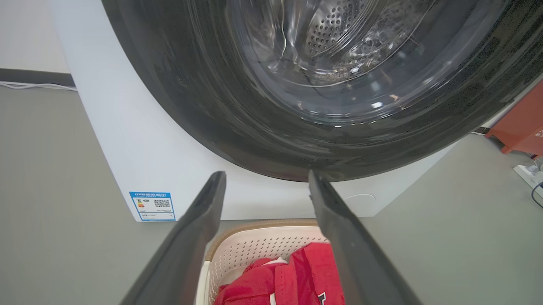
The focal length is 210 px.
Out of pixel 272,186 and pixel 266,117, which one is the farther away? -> Pixel 272,186.
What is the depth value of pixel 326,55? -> 26.6 cm.
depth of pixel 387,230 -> 54.7 cm.
